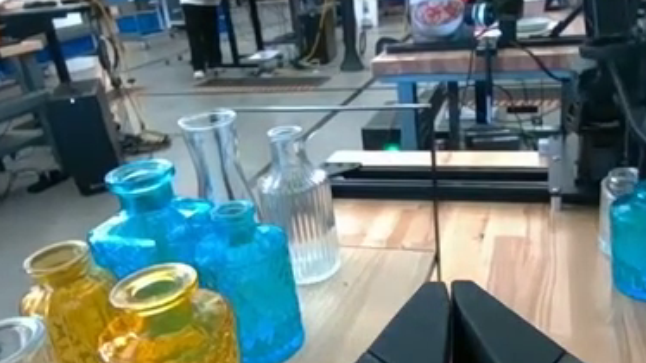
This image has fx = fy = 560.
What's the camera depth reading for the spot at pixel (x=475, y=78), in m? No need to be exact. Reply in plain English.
Approximately 1.7m.

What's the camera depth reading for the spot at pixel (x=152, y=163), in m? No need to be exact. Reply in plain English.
Approximately 0.4m.

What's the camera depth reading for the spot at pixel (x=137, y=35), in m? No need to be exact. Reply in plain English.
Approximately 5.5m.

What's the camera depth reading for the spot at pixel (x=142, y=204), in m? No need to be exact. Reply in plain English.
Approximately 0.4m.

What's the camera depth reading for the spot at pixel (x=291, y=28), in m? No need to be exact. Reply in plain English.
Approximately 5.6m.

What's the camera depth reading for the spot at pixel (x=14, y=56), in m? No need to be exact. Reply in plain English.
Approximately 3.6m.

